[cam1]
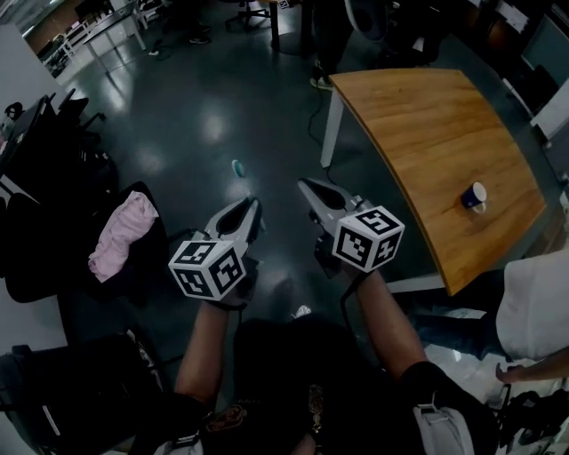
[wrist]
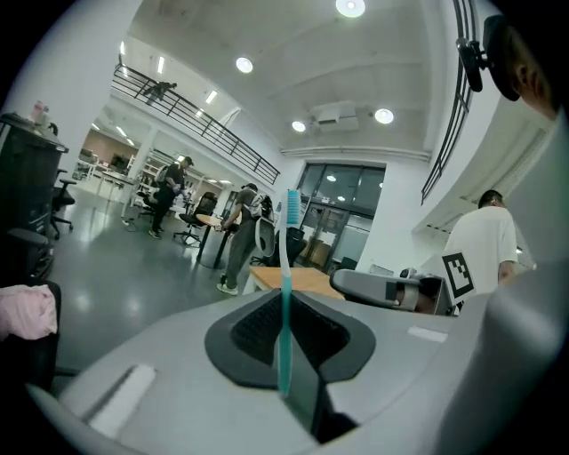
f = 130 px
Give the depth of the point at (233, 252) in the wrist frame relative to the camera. 1.61 m
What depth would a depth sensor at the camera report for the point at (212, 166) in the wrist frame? 4.57 m
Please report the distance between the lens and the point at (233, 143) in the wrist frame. 4.67 m
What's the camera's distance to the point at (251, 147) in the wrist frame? 5.13 m
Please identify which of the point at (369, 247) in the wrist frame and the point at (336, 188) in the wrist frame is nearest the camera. the point at (369, 247) in the wrist frame
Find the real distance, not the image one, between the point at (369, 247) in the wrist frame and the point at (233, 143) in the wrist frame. 6.10 m
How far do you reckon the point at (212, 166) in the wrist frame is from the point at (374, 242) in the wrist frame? 6.18 m
